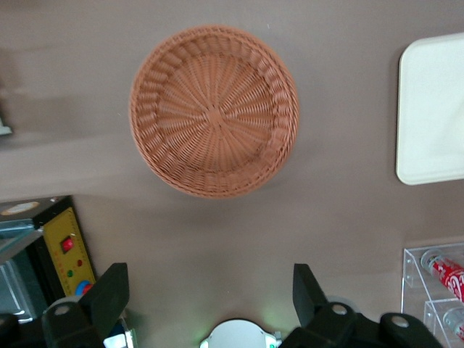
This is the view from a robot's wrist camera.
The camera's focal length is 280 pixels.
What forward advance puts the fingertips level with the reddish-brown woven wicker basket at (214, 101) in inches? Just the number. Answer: 14.9
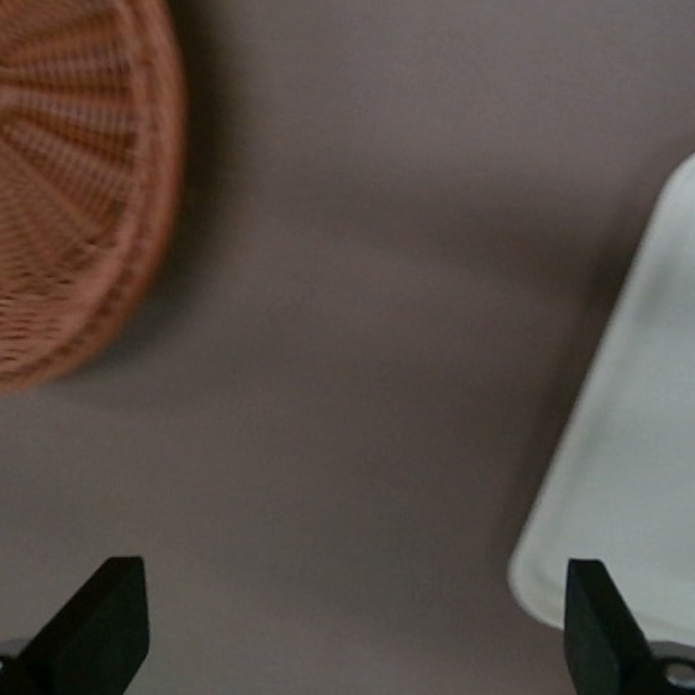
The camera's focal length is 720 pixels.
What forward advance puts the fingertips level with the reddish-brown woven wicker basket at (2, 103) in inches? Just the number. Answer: 7.9
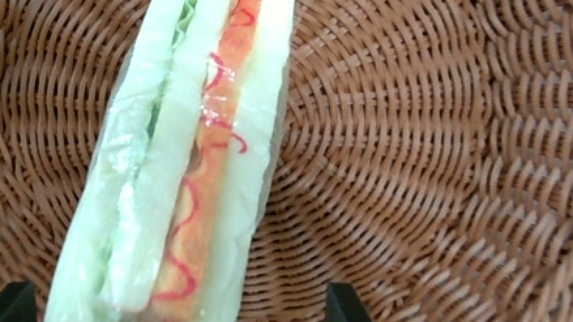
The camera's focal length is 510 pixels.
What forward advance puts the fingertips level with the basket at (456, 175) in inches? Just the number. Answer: 2.7
